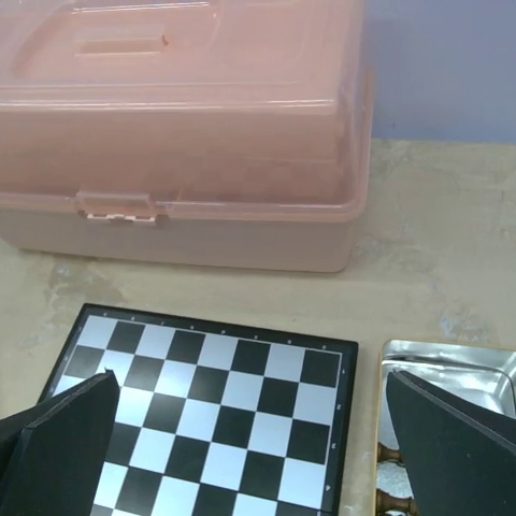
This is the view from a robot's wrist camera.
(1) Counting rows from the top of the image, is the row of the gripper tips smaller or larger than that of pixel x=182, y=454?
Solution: The row number is smaller for the gripper tips.
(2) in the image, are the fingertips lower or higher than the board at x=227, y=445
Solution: In the image, the fingertips appear higher than the board at x=227, y=445.
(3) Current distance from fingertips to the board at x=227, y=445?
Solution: 26.5 centimetres away.
